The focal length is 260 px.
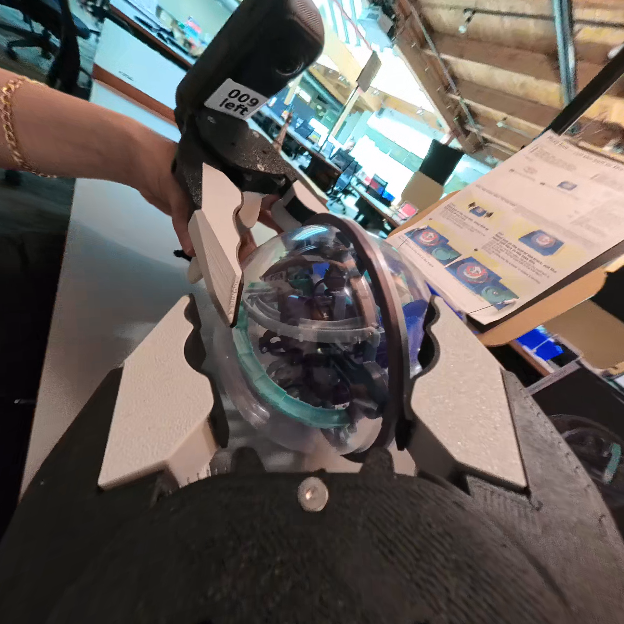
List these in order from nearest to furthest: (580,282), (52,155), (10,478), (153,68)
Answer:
(10,478) < (52,155) < (580,282) < (153,68)

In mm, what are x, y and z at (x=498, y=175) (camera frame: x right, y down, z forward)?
(415, -303, 584)

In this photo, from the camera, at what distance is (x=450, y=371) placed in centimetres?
8.1

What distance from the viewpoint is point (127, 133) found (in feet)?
0.636

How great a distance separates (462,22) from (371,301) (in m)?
6.552

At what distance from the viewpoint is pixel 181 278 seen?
0.272 metres

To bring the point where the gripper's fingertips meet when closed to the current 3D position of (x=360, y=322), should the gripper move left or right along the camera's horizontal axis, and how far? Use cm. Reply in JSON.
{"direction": "right", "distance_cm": 2.3}

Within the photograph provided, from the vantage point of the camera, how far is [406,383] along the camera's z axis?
0.110m

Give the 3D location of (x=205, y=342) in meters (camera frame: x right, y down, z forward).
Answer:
(-0.093, 0.027, 0.228)

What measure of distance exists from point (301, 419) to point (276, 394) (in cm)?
1.7

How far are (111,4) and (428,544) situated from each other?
3273 millimetres

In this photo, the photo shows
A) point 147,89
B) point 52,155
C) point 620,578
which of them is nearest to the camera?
point 620,578

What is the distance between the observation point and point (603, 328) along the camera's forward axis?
1269 millimetres

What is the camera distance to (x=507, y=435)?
0.064 meters

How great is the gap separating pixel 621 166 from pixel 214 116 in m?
0.756

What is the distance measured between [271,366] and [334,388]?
0.112 feet

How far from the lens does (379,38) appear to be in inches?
169.57

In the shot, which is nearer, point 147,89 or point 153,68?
point 147,89

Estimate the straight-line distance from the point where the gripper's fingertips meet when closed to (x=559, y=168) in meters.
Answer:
0.704

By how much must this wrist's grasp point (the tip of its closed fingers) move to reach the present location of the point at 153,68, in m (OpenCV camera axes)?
(-0.572, -0.867, 0.793)

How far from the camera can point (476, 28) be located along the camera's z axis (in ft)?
13.404

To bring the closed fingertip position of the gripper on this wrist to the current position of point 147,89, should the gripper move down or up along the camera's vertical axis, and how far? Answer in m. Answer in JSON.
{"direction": "up", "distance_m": 0.548}

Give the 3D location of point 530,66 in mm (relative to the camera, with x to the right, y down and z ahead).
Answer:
(3180, -3563, 3804)

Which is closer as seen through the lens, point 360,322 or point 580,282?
point 360,322

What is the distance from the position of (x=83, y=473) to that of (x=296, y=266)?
0.116 metres

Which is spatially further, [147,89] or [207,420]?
[147,89]

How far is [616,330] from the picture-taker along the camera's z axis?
4.041ft
